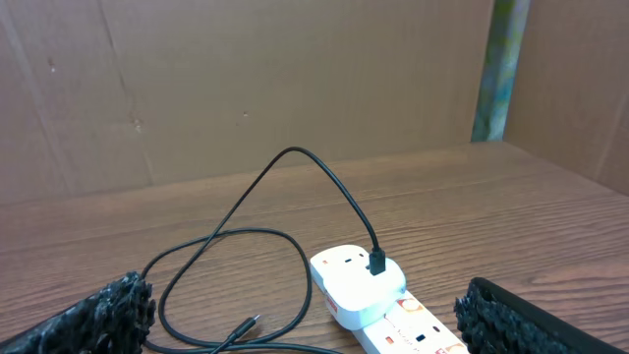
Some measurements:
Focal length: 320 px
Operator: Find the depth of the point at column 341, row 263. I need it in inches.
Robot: 12.9 in or so.
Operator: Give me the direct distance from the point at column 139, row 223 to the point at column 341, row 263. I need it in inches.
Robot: Estimated: 13.0 in.
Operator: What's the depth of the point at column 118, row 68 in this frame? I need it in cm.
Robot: It's roughly 52.4 cm from the lens.
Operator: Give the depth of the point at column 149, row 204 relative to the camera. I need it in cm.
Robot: Depth: 53.7 cm.
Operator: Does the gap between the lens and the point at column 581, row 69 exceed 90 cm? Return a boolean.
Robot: false
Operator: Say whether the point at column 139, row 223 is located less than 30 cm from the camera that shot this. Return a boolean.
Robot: false
